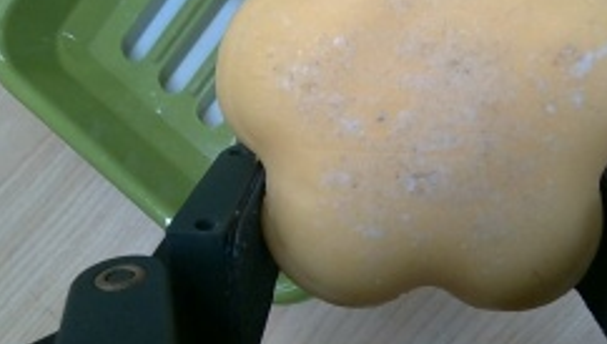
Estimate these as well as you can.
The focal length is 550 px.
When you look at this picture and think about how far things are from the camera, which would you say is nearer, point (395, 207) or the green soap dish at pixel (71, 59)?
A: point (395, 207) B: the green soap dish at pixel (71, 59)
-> A
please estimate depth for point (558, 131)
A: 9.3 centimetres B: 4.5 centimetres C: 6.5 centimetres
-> C
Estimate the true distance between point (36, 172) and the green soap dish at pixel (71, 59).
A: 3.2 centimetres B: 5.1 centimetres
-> B
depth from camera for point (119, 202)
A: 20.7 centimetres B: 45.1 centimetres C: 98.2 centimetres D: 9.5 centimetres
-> A
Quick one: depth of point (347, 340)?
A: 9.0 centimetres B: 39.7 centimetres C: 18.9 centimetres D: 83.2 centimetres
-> C
